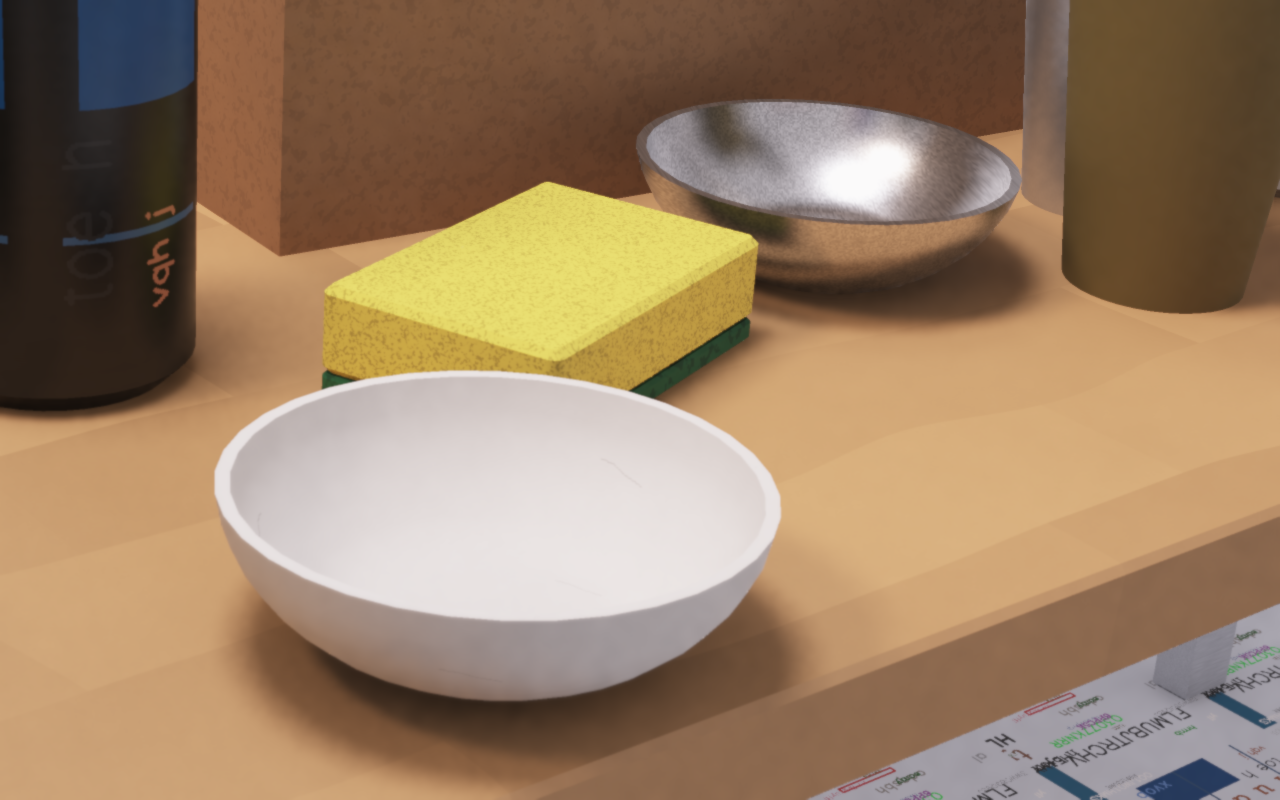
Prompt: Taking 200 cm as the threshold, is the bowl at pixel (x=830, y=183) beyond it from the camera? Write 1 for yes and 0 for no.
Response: 0

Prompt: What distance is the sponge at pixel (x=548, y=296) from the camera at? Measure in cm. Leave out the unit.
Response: 63.3

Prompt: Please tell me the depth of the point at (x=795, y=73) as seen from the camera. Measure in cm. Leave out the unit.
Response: 81.7

